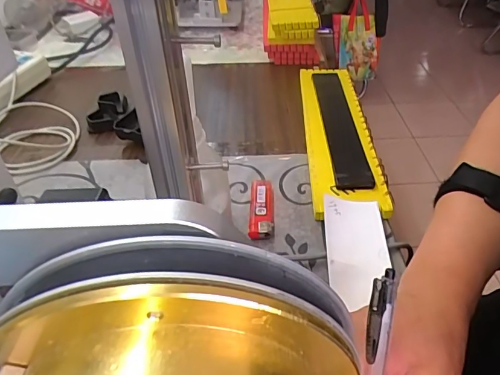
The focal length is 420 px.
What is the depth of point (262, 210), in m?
0.423
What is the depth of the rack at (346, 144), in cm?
55.1
